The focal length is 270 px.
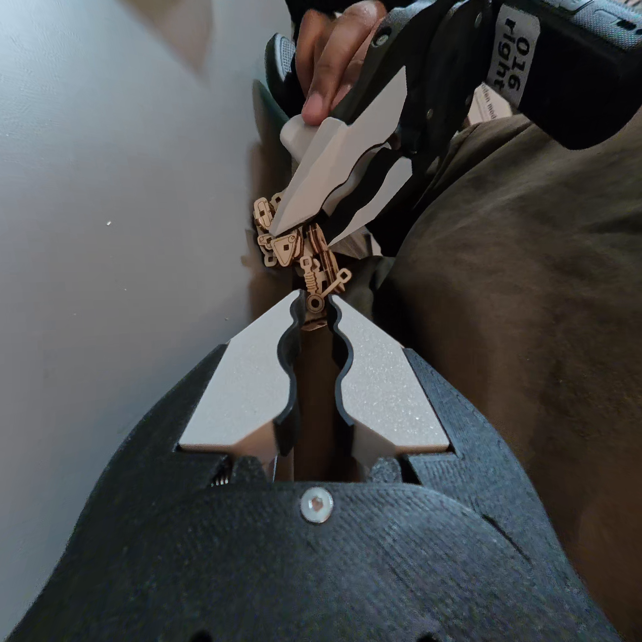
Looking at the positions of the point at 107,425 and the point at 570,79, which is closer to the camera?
the point at 107,425

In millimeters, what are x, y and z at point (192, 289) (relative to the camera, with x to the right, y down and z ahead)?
(-59, -14, 123)

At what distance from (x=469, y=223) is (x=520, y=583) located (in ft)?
0.824

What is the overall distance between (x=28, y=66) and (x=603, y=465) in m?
0.294

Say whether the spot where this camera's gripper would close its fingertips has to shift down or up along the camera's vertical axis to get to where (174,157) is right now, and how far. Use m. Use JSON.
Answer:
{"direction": "up", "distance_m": 0.066}

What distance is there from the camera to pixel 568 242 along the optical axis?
191 millimetres

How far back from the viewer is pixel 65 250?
0.086m

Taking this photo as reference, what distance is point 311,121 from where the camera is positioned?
0.505 ft

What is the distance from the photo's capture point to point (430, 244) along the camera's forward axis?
24.2cm

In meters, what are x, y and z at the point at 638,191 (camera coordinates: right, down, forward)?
(0.210, -0.086, 0.178)

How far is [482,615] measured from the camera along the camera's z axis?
3.8 cm

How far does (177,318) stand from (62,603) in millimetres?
86

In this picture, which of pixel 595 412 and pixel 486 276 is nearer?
pixel 595 412

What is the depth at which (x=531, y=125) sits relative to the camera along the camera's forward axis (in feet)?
0.861

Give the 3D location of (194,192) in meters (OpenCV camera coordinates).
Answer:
(-0.064, -0.066, 0.138)

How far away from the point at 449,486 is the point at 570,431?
14.7 cm

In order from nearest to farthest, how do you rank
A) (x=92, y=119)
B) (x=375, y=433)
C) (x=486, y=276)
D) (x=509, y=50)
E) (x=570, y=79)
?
(x=375, y=433), (x=92, y=119), (x=570, y=79), (x=509, y=50), (x=486, y=276)

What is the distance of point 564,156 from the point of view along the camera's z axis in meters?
0.221

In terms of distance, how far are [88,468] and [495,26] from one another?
265 millimetres

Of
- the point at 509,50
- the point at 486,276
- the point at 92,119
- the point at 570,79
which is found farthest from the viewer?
the point at 486,276

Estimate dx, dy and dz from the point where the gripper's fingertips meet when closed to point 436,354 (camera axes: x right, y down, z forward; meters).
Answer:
(0.084, 0.039, 0.044)

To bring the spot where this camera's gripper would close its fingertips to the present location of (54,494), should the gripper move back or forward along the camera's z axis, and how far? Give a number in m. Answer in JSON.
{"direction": "back", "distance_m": 0.082}

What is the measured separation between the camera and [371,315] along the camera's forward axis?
0.803 ft

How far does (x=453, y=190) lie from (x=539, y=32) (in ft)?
0.481

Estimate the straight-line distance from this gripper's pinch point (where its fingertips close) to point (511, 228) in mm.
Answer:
174

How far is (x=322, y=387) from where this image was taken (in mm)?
191

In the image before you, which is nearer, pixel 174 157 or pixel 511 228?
pixel 174 157
